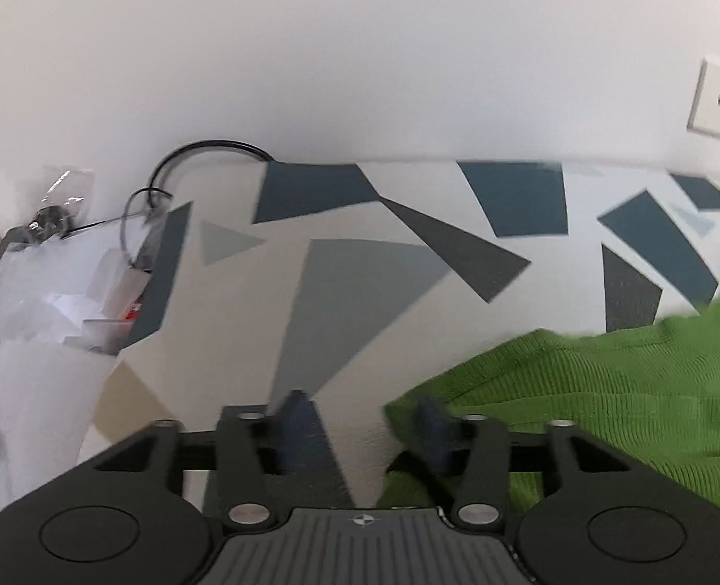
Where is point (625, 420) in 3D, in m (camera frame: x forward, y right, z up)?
(0.159, 0.136, -0.065)

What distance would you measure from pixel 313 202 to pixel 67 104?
316mm

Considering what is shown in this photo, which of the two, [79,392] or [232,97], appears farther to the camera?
[232,97]

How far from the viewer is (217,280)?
0.276 m

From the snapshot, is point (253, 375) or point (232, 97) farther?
point (232, 97)

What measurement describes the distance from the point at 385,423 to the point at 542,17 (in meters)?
0.349

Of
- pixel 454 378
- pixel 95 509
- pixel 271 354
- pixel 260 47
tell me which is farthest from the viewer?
pixel 260 47

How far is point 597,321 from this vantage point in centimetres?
21.3

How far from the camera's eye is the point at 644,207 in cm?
29.4

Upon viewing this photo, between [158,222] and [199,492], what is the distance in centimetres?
25.7

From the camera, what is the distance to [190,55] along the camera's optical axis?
0.298 m

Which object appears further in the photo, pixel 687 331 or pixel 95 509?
pixel 687 331

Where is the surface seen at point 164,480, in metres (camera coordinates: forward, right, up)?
(0.065, -0.039, -0.037)

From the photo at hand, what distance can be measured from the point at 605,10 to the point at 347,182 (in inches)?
12.04

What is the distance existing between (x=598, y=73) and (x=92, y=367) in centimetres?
49.7

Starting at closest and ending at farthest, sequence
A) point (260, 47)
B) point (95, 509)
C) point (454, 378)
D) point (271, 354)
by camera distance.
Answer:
1. point (95, 509)
2. point (454, 378)
3. point (271, 354)
4. point (260, 47)

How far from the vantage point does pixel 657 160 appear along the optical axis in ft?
1.114

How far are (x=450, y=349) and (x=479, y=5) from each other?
0.286m

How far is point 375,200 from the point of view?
1.039 ft

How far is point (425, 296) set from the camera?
0.244 m

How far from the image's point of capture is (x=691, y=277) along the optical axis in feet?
0.768

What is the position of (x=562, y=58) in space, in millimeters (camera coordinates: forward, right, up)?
(280, 186, 219)

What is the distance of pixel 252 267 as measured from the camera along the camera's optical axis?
0.281m
